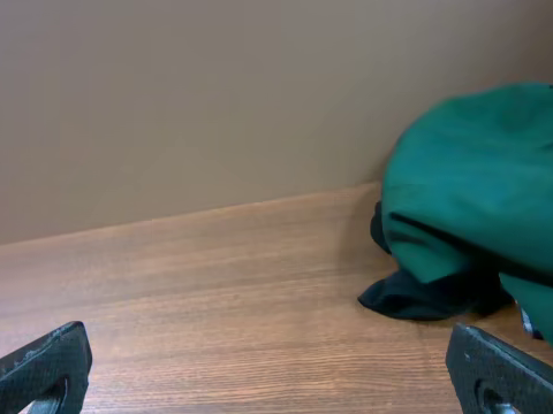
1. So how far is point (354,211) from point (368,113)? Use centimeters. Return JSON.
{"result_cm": 14.8}
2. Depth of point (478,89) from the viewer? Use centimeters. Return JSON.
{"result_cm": 53.0}
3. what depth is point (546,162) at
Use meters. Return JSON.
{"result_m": 0.332}
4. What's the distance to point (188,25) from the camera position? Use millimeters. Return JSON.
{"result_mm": 513}
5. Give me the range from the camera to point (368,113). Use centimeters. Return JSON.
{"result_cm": 55.6}
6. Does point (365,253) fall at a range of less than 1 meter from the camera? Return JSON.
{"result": true}
